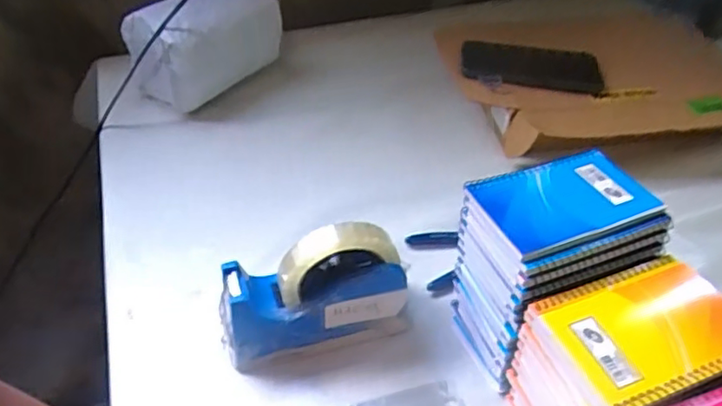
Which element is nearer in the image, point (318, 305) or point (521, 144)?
point (318, 305)

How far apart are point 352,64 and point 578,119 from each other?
1.150 ft

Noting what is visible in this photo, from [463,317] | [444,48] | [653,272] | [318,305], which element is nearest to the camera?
[653,272]

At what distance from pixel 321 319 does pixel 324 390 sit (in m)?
0.06

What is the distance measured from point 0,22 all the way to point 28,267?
1.601 feet

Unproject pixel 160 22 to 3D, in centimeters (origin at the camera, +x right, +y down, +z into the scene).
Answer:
(-23.7, -21.4, 71.1)

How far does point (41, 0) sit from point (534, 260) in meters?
0.79

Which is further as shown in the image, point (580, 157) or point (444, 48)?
point (444, 48)

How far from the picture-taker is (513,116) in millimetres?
698

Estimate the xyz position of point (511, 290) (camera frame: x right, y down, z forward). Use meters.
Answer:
(0.111, 0.064, 0.444)

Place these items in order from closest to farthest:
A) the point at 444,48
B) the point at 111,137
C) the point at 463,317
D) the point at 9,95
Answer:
1. the point at 463,317
2. the point at 111,137
3. the point at 444,48
4. the point at 9,95

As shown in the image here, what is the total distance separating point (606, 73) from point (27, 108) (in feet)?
2.86

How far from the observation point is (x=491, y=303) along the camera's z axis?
0.48 meters

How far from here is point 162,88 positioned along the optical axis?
0.79 meters

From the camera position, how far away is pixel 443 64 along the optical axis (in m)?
0.83

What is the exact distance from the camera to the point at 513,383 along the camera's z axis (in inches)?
18.83

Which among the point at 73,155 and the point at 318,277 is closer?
the point at 318,277

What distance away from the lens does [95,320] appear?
126.0cm

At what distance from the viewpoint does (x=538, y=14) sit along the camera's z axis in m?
0.88

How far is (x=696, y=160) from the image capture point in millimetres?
742

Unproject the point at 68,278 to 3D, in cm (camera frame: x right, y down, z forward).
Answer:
(-58.0, 15.1, 119.4)

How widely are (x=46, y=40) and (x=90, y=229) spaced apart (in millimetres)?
377

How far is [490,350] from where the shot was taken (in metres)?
0.50
